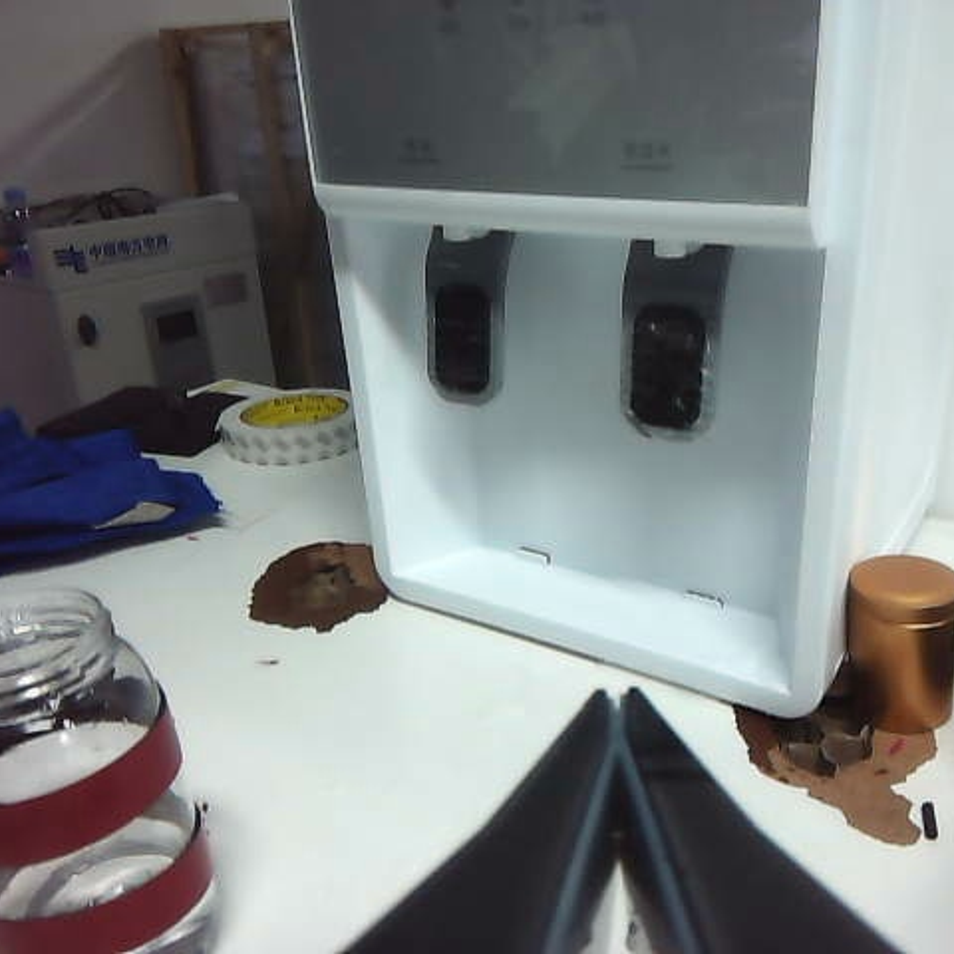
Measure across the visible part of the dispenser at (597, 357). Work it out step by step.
True size ≈ 32.0 cm
Opposite edges: (348, 357), (949, 357)
Size in the image = 949 − 348 = 601 px
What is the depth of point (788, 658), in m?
0.397
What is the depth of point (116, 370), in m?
1.643
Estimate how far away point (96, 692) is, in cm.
24.6
